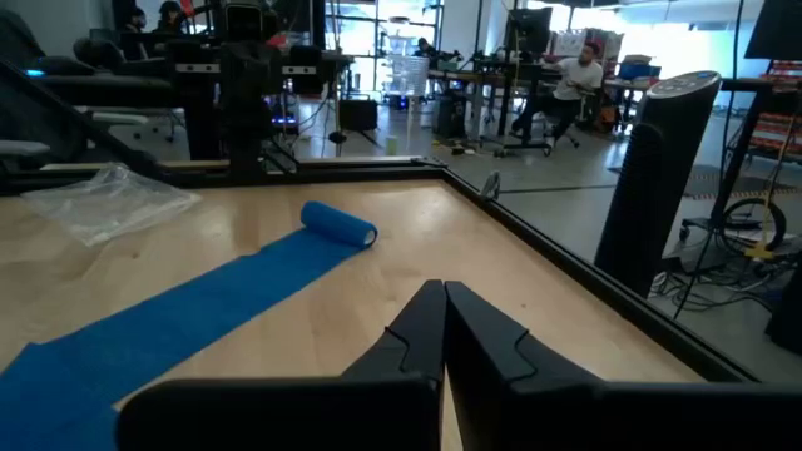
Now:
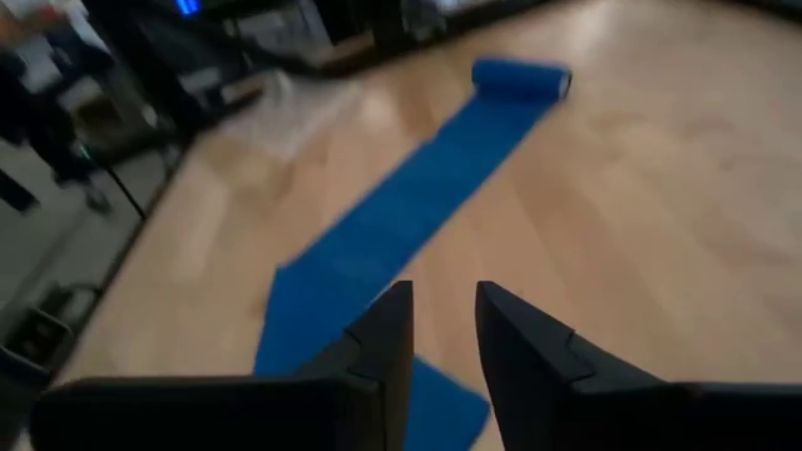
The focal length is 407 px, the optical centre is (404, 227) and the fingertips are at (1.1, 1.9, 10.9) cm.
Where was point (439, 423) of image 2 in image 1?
out of view
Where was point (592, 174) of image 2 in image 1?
[371, 306]
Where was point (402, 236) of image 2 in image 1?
[190, 333]
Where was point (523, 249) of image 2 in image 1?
[299, 357]
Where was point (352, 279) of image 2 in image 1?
[118, 367]
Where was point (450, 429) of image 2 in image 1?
out of view
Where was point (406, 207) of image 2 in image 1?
[206, 307]
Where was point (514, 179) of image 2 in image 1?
[310, 300]
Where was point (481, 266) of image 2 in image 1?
[258, 368]
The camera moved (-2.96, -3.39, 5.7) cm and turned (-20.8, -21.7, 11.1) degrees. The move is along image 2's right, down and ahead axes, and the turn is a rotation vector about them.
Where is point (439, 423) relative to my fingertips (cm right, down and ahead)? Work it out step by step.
Same point in image 1: out of view, so can't triangulate
Depth ≈ 21.8 cm
Right of the camera = (x − centre x) × depth ÷ focal length = (439 − 404) × 21.8 ÷ 407 = 1.9 cm
Down from the camera = (y − centre y) × depth ÷ focal length = (423 − 227) × 21.8 ÷ 407 = 10.5 cm
From the fingertips = (right, down, depth) − fingertips = (1.9, 10.5, 21.8) − (1.1, 1.9, 10.9) = (0.8, 8.6, 10.9) cm
If I closed now, would that point be between the fingertips? no
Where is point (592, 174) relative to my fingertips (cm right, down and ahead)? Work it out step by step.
Same point in image 1: (371, 306)
Lens distortion: small
Corrected for the turn = (371, 306) rotated by (20.8, 21.7, -11.1) degrees = (531, 145)
Parallax in x = 531 − 592 = -61 px
Pixels from centre = 531 − 404 = 127 px
Depth = (focal length × move right − pixels from centre × move ahead) ÷ parallax = (407 × (-2.96) − 127 × 5.7) ÷ (-61) = (-1204.72 − 723.9) ÷ (-61) = -1928.62 ÷ (-61) = 31.6 cm
Right of the camera = (x − centre x) × depth ÷ focal length = (592 − 404) × 31.6 ÷ 407 = 14.6 cm
Down from the camera = (y − centre y) × depth ÷ focal length = (174 − 227) × 31.6 ÷ 407 = -4.1 cm
From the fingertips = (right, down, depth) − fingertips = (14.6, -4.1, 31.6) − (1.1, 1.9, 10.9) = (13.5, -6.0, 20.7) cm
If I closed now, would that point be between the fingertips? no
